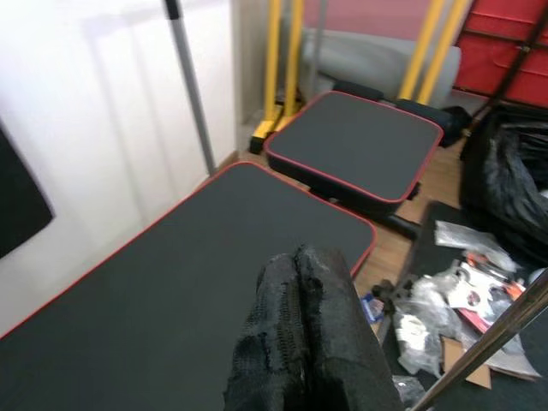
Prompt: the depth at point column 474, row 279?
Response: about 96.2 cm

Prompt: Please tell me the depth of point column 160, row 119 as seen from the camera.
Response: about 88.2 cm

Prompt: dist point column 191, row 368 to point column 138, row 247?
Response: about 19.4 cm

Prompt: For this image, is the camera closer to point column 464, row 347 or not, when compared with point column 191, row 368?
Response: no

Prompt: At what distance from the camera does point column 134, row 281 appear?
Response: about 44.0 cm

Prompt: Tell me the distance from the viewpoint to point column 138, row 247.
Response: about 48.0 cm

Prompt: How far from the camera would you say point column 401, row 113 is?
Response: about 79.4 cm

